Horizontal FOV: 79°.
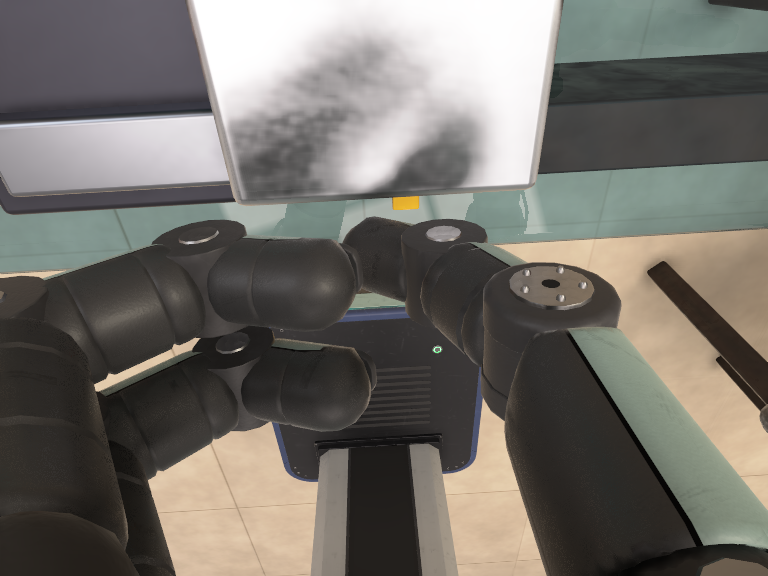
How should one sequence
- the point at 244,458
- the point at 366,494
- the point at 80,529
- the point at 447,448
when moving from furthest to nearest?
the point at 244,458
the point at 447,448
the point at 366,494
the point at 80,529

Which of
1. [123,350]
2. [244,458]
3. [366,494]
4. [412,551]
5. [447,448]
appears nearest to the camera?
[123,350]

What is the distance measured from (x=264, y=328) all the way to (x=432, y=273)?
0.048 m

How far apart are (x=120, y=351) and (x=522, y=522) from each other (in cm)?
208.4

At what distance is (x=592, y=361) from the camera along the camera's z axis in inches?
2.99

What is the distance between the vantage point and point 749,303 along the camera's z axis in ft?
4.127

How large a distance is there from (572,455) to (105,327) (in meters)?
0.084

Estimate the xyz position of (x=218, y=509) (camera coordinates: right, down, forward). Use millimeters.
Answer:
(-610, 817, 1722)

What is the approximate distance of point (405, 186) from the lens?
150mm

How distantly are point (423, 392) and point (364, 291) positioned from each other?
266 mm

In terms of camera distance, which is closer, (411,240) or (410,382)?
(411,240)

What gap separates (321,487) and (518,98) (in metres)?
1.046

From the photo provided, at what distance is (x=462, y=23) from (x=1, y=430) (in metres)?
0.129

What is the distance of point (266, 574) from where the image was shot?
202.5 centimetres

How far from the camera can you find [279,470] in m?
1.601

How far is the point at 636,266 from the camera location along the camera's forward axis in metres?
1.174

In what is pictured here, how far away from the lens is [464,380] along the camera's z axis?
101.3 centimetres

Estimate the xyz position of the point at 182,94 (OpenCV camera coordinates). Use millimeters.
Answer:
(-78, -75, 182)

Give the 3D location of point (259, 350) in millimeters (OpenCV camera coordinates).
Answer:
(-31, 16, 118)

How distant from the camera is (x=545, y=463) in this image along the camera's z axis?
68 millimetres

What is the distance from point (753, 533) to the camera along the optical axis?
5.1 cm

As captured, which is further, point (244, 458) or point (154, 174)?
point (244, 458)

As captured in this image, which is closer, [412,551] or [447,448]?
[412,551]
